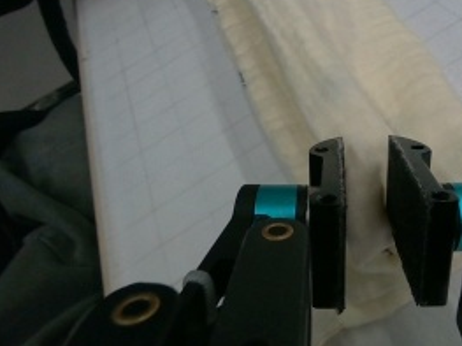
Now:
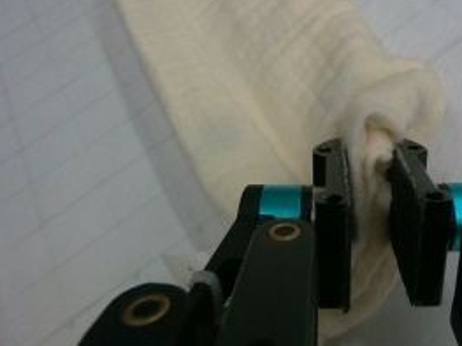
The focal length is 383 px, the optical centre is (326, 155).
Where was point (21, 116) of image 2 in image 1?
[142, 126]
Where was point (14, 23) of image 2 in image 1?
[140, 55]
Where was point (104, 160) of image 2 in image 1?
[203, 163]
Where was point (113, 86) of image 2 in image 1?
[213, 105]
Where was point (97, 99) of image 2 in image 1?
[200, 114]
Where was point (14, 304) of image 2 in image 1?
[131, 269]
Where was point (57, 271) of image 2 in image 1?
[163, 246]
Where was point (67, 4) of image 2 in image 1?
[180, 40]
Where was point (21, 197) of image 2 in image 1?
[139, 188]
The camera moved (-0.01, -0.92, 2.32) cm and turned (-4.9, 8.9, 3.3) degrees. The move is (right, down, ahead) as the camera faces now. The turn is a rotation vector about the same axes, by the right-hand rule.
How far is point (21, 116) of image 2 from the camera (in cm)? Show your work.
In image 1: (142, 126)
Lens distortion: small
With the camera's turn undone = (142, 126) rotated by (4.9, -8.9, -3.3) degrees = (57, 102)
Parallax in x = 57 - 21 = 36 px
Pixels from centre = 57 - 326 = -269 px
Depth = (focal length * move right - pixels from centre * move ahead) / parallax = (383 * (-0.01) - (-269) * 2.32) / 36 = (-3.83 - (-624.08)) / 36 = 620.25 / 36 = 17.2 cm
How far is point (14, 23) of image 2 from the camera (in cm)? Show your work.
In image 1: (140, 55)
Lens distortion: small
With the camera's turn undone = (140, 55) rotated by (4.9, -8.9, -3.3) degrees = (46, 21)
Parallax in x = 46 - 14 = 32 px
Pixels from centre = 46 - 326 = -280 px
Depth = (focal length * move right - pixels from centre * move ahead) / parallax = (383 * (-0.01) - (-280) * 2.32) / 32 = (-3.83 - (-649.6)) / 32 = 645.77 / 32 = 20.2 cm
